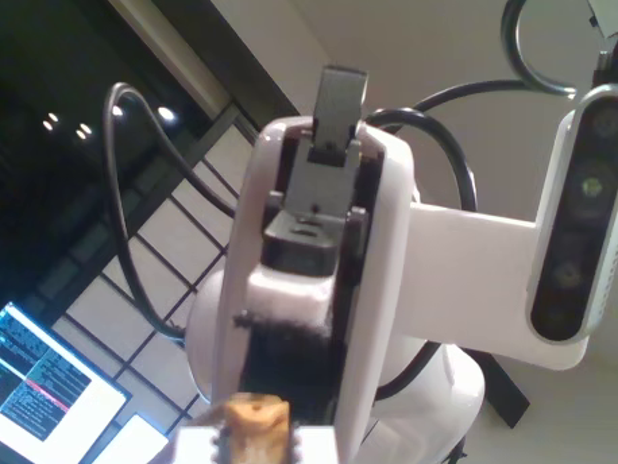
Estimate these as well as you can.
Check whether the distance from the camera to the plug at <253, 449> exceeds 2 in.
Yes.

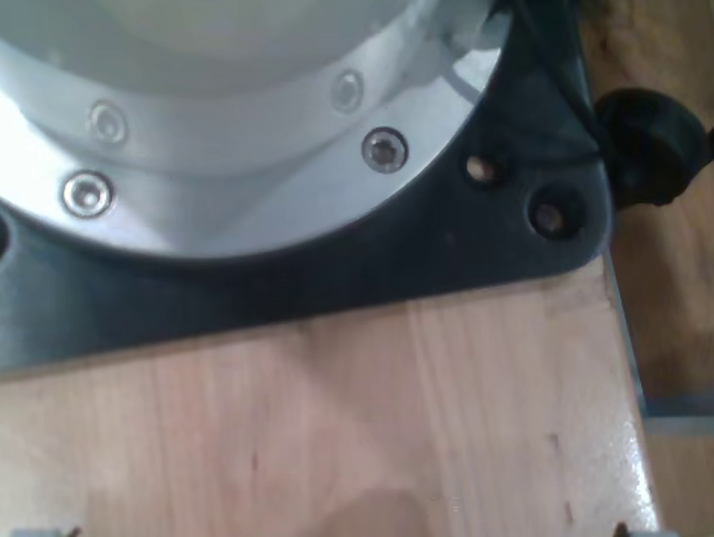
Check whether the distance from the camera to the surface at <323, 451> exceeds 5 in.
Yes.

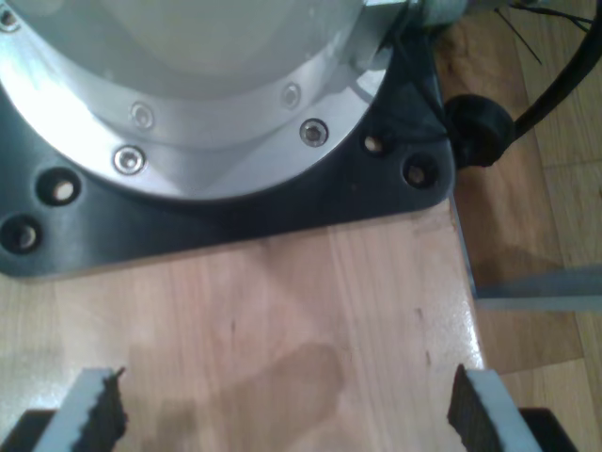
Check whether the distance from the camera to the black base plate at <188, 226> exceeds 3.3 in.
Yes.

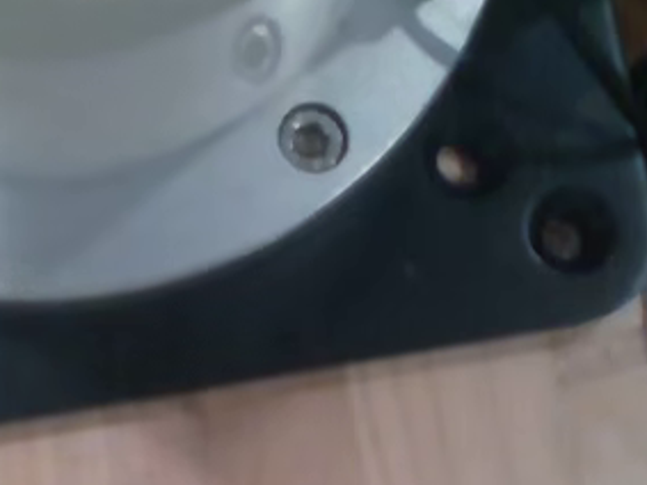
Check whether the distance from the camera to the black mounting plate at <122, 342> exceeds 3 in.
Yes.

